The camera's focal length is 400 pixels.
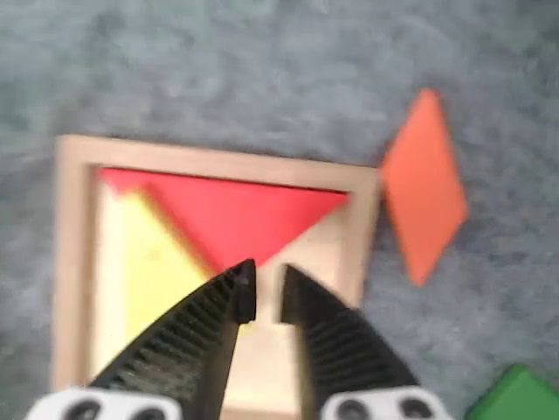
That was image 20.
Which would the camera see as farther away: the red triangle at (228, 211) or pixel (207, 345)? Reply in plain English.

The red triangle at (228, 211) is farther.

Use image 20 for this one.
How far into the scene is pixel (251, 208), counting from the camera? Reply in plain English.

It's roughly 15.2 centimetres from the lens.

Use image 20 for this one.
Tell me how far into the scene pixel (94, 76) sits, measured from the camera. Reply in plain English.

It's about 15.6 centimetres away.

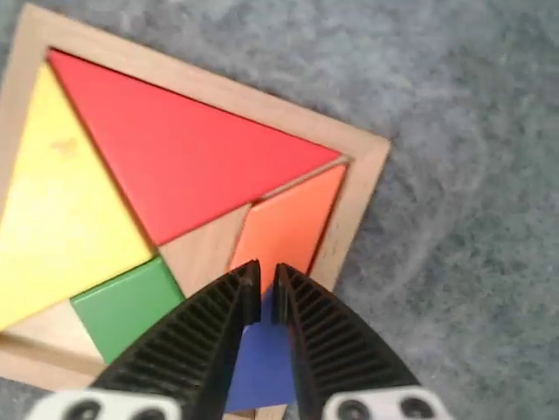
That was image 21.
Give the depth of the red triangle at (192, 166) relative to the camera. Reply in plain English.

That's 12.8 centimetres.

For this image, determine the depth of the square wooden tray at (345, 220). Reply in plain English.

Roughly 13.7 centimetres.

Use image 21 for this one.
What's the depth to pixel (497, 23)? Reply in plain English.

13.8 centimetres or so.

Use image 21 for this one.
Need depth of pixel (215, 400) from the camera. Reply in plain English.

About 9.0 centimetres from the camera.

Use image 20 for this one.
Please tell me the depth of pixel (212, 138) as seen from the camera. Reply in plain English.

It's about 15.9 centimetres away.

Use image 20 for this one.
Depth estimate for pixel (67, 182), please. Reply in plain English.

Roughly 15.1 centimetres from the viewpoint.

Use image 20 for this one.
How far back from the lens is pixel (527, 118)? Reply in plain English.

15.5 centimetres or so.

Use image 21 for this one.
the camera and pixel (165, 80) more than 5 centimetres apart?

Yes.

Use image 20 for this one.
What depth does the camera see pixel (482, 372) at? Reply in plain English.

17.3 centimetres or so.

